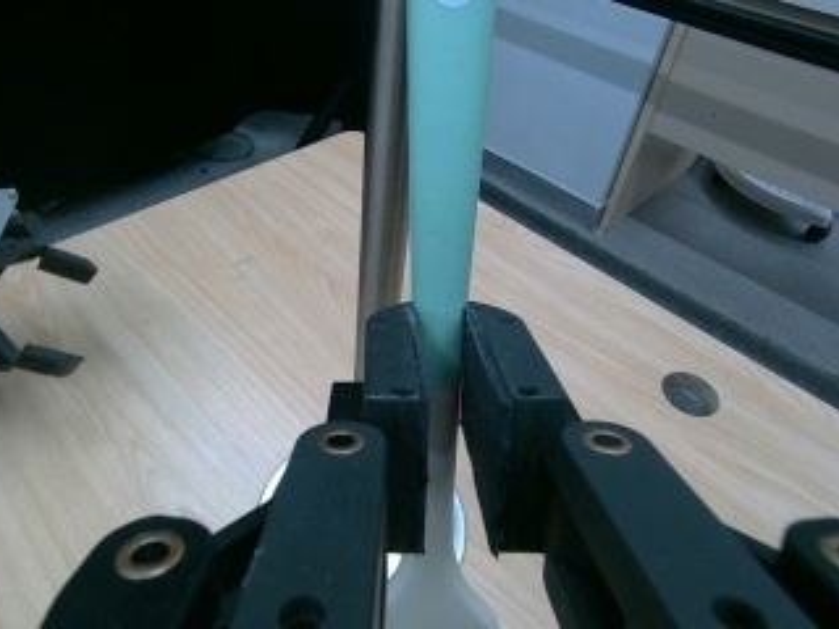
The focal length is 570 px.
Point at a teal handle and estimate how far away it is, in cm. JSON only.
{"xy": [441, 221], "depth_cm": 8.6}
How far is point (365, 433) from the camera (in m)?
0.07
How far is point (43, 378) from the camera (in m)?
0.47
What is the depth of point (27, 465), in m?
0.42
